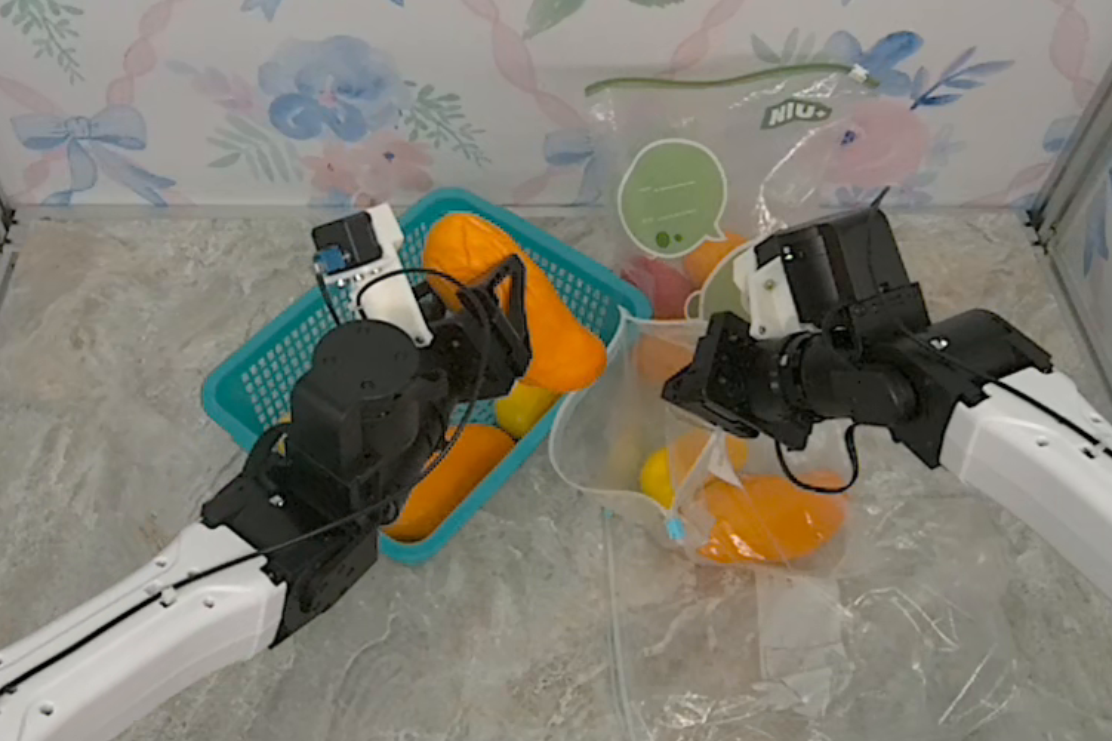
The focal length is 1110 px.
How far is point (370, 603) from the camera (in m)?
0.95
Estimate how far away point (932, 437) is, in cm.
58.5
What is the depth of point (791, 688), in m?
0.89
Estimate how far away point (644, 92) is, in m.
0.94
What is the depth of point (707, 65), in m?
1.12
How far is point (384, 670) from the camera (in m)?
0.91
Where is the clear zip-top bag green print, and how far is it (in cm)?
(690, 162), 97.5 cm
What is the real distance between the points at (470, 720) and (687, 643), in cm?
19.3
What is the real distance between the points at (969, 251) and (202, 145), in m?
0.84
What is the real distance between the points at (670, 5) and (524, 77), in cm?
16.0
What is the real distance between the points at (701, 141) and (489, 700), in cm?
50.9
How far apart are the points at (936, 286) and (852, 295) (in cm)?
60.0
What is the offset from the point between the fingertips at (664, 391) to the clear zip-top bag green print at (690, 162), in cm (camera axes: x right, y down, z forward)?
4.9, -19.5, 13.5
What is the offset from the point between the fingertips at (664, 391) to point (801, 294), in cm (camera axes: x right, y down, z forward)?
5.4, -6.9, -16.3
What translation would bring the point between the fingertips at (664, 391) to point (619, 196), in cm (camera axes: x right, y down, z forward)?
-1.5, -16.4, 13.0
